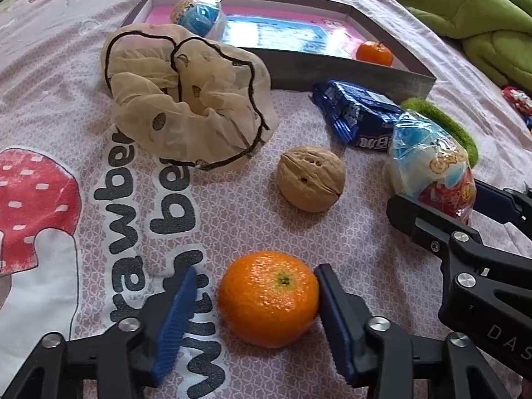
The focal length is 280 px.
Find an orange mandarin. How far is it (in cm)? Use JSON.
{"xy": [269, 297], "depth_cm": 9.4}
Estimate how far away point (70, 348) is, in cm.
6.3
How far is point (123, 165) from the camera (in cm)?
14.1
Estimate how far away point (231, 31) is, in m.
0.263
